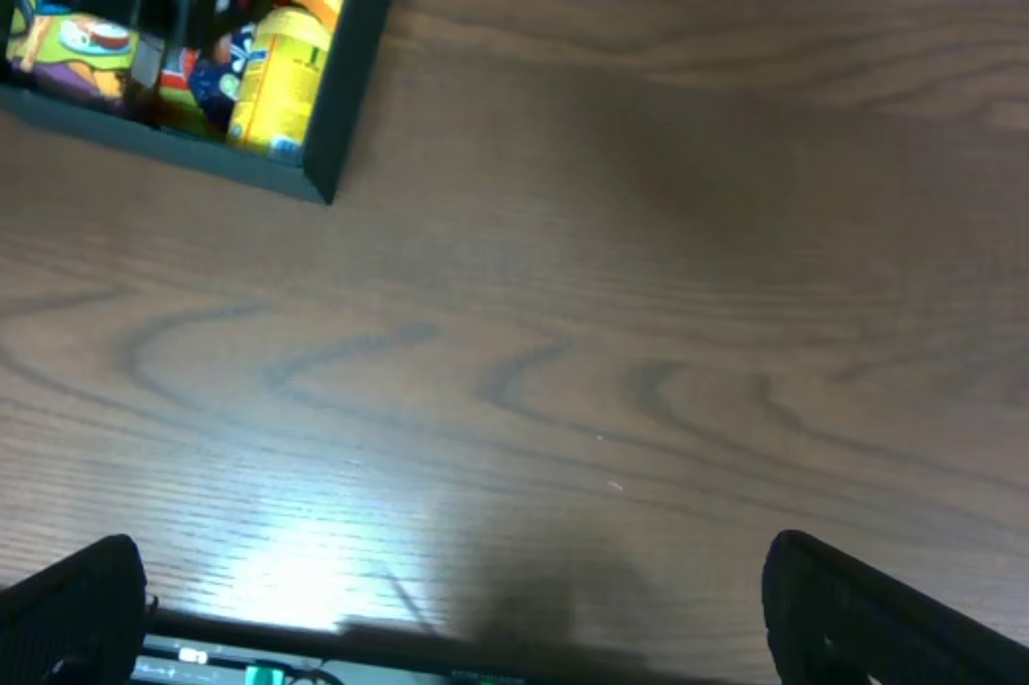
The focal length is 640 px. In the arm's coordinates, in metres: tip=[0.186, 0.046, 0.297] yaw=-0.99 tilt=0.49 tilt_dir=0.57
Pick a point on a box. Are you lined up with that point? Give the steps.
Box: at (342, 87)
Spot straight below the gripper: (445, 435)
Offset right in the image ≈ -0.060 m
Offset up in the image ≈ 0.203 m
Image right, in the arm's axes = (cos(yaw), sin(yaw)) = (cos(-0.99), sin(-0.99)) = (0.549, -0.836)
Image up, in the arm's axes = (-sin(yaw), cos(yaw)) = (0.836, 0.549)
Move = offset right · image right + offset up · image up = -0.060 · (0.549, -0.836) + 0.203 · (0.836, 0.549) = (0.137, 0.162) m
Target = tip + move = (0.186, 0.046) + (0.137, 0.162) = (0.323, 0.208) m
Distance to move = √(0.137² + 0.162²) = 0.212 m
Lined up (within 0.02 m)? 0.212 ≥ 0.02, so no
